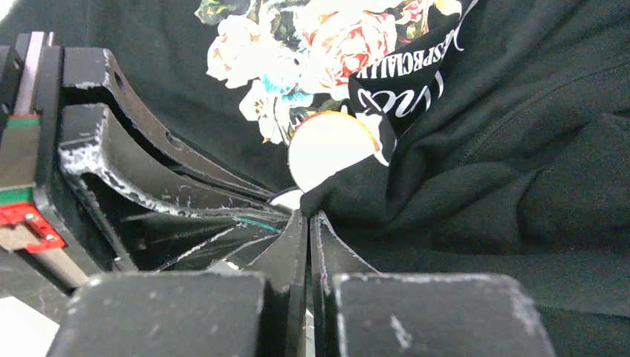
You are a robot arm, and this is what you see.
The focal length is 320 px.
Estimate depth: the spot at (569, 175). 14.4 cm.
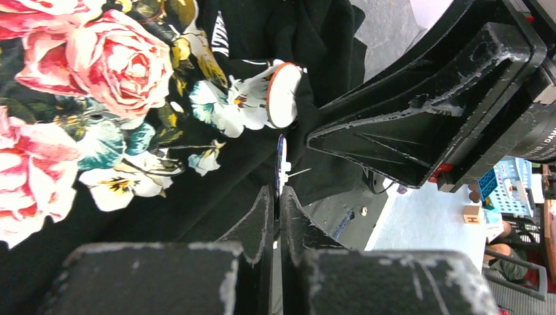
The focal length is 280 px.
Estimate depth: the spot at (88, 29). 15.6 cm.
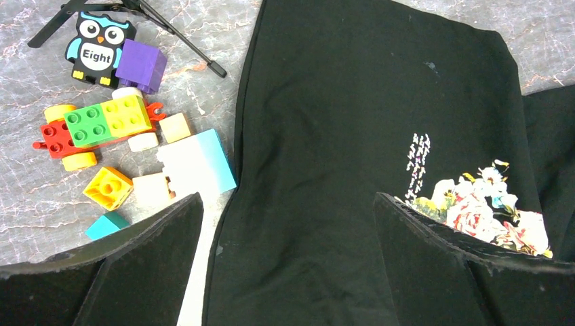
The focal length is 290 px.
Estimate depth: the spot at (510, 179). 36.0 cm.
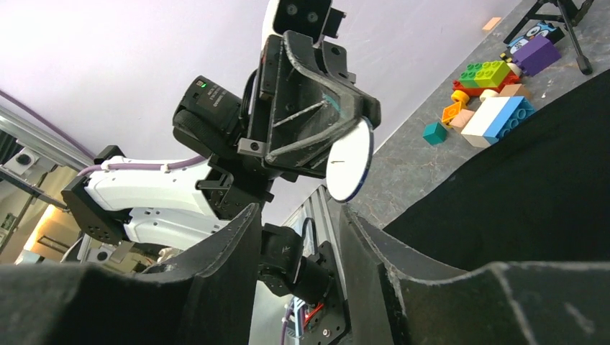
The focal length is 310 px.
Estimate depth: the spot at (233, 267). 8.6 cm.
